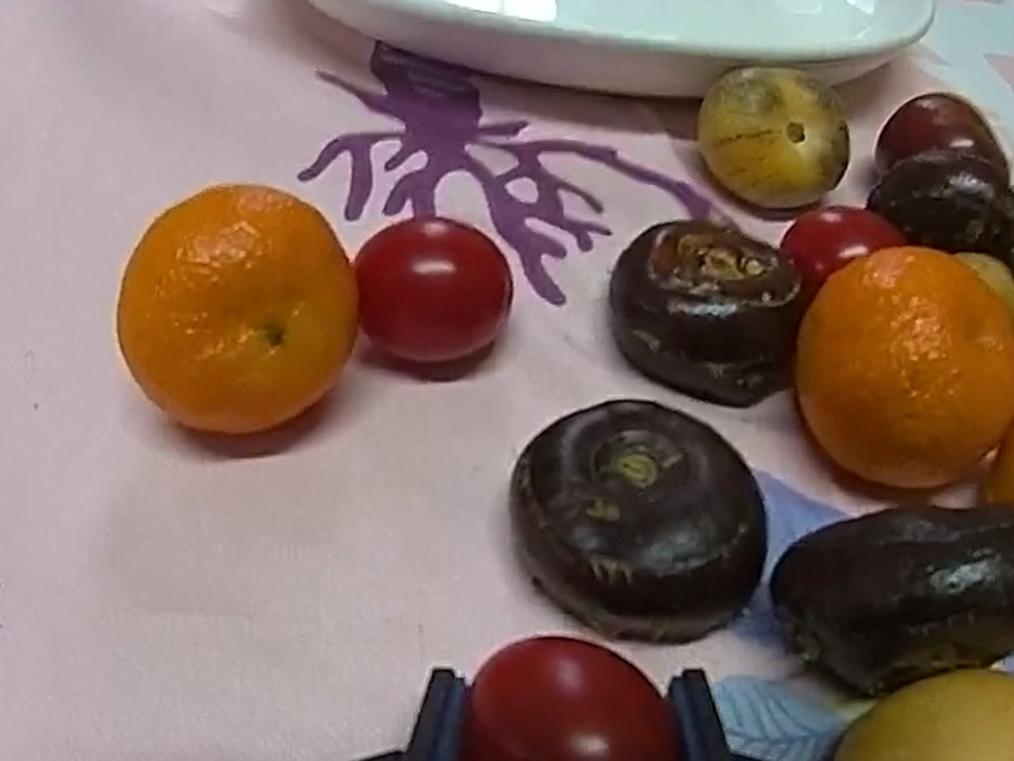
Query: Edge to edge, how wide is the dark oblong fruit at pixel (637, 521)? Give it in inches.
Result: 1.6 inches
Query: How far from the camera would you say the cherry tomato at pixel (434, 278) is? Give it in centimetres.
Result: 16.0 centimetres
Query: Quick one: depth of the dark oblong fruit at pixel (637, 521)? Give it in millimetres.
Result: 134 millimetres
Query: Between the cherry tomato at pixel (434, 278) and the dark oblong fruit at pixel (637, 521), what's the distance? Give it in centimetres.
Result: 6.3 centimetres
